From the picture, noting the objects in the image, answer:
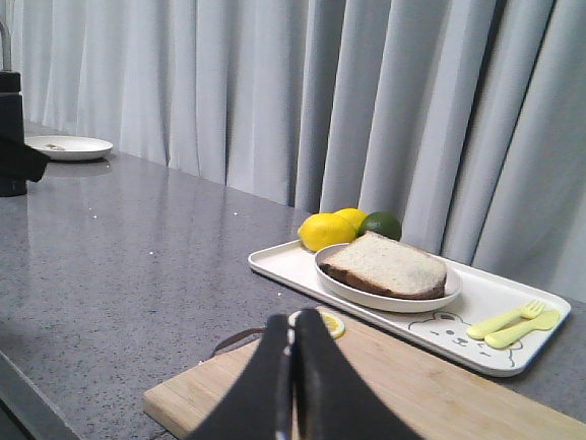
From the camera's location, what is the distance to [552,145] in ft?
2.41

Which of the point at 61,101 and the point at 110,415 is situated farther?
the point at 61,101

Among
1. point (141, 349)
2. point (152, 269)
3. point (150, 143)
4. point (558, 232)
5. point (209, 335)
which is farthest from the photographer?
point (150, 143)

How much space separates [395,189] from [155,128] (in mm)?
698

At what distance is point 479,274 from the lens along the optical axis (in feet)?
2.44

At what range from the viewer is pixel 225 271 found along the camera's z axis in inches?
26.91

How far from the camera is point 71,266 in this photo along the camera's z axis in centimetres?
64.5

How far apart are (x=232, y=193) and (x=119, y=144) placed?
52.0 cm

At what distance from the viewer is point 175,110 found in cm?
124.3

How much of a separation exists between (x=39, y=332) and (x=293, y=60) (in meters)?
0.71

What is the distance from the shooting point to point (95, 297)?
573mm

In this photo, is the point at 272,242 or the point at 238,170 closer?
the point at 272,242

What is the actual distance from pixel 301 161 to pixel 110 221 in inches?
15.44

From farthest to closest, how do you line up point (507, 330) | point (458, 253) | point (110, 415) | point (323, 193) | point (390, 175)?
point (323, 193) → point (390, 175) → point (458, 253) → point (507, 330) → point (110, 415)

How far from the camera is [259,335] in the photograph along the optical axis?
53.2cm

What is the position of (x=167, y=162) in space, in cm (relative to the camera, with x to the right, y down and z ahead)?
(-33.4, -15.4, 132.4)

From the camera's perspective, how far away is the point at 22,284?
58.8cm

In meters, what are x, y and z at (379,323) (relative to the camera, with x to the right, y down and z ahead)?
(0.097, 0.116, 0.566)

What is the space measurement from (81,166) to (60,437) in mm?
949

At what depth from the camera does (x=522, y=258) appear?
799 millimetres

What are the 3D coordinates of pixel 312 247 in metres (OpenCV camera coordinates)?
(0.030, 0.042, 0.767)

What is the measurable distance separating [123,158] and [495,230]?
98.9cm

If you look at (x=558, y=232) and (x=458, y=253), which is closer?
(x=558, y=232)
